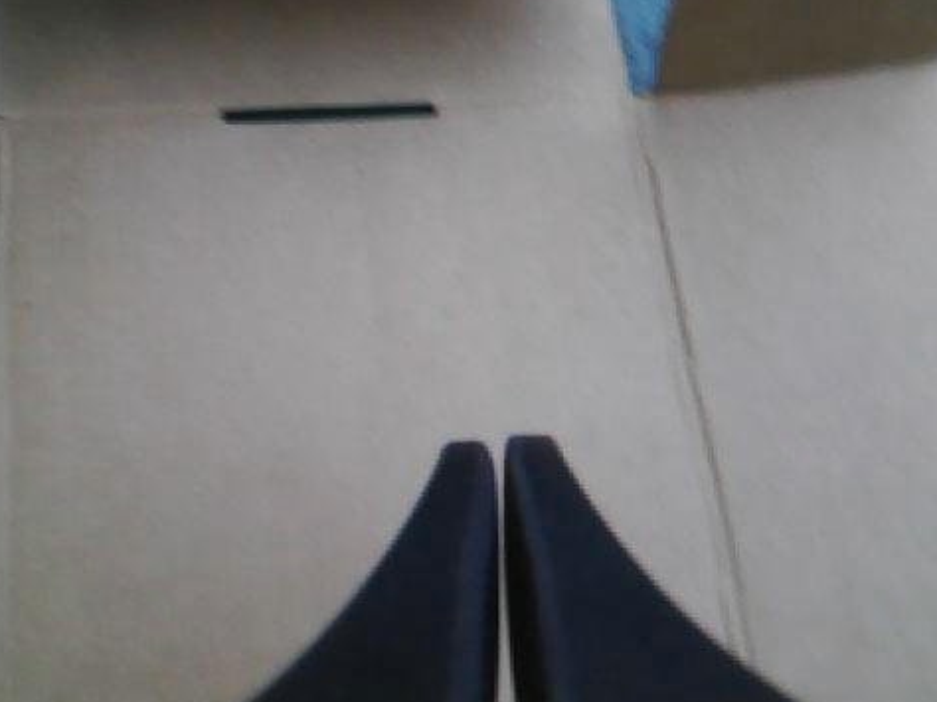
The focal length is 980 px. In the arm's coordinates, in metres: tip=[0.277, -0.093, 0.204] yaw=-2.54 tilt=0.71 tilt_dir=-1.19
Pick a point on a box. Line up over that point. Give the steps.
Box: pixel (317, 305)
Where the gripper would land: (400, 552)
Gap right in the image ≈ -0.023 m
Gap up in the image ≈ 0.064 m
Image right, in the arm's axes = (cos(yaw), sin(yaw)) = (cos(-2.54), sin(-2.54)) = (-0.824, -0.566)
Image up, in the arm's axes = (-sin(yaw), cos(yaw)) = (0.566, -0.824)
Move = gap right × image right + gap up × image up = -0.023 × (-0.824, -0.566) + 0.064 × (0.566, -0.824) = (0.055, -0.040) m
New position = tip + move = (0.277, -0.093) + (0.055, -0.040) = (0.332, -0.133) m
Length of the move = √(0.055² + (-0.040)²) = 0.068 m
Lined up to begin with (within 0.02 m)? 0.068 ≥ 0.02, so no
